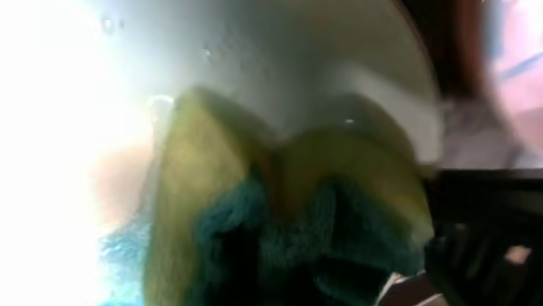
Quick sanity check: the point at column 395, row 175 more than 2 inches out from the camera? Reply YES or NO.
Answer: YES.
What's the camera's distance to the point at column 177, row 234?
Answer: About 8.7 centimetres.
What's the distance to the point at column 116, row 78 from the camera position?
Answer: About 6.8 centimetres.
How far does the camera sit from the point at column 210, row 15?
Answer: About 6.9 centimetres.
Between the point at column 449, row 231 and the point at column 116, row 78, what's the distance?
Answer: About 11.5 centimetres.
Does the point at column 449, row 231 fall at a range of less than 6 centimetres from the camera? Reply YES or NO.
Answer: NO.
